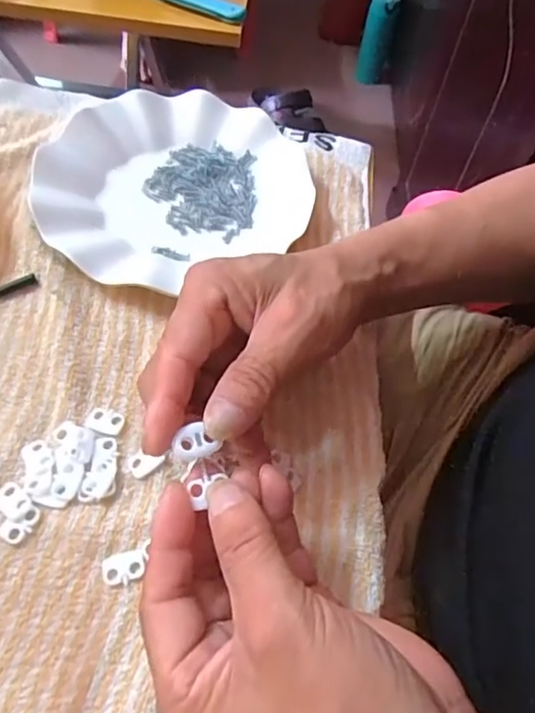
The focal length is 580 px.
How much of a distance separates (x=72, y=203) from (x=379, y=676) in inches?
12.29

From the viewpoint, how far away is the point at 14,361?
0.33 metres

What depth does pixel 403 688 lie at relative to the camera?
0.19 m

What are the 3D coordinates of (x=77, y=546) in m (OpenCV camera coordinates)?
(-0.089, 0.088, 0.283)

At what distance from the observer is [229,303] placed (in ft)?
0.86

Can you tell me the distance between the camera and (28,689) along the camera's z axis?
0.26 m

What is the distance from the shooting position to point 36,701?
25.4cm

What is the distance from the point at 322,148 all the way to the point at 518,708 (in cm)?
36.5

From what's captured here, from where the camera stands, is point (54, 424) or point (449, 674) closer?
point (449, 674)

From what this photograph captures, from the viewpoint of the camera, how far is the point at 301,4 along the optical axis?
1.25m

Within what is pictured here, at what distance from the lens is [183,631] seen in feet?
0.73

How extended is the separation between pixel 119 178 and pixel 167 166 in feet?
0.12

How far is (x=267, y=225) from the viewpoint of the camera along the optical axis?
384mm

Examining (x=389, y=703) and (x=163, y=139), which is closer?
(x=389, y=703)

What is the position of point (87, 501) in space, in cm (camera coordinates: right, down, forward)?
(-8.8, 6.9, 29.1)

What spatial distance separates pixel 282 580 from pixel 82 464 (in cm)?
13.6

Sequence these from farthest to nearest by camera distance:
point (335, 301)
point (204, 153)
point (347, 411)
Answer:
1. point (204, 153)
2. point (347, 411)
3. point (335, 301)

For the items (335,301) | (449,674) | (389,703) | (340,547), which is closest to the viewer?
(389,703)

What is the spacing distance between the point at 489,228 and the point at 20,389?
280 mm

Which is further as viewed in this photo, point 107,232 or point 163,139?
point 163,139

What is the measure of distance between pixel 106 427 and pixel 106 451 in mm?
13

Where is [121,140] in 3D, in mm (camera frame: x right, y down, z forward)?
(-108, -159, 410)

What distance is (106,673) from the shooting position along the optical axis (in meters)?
0.26
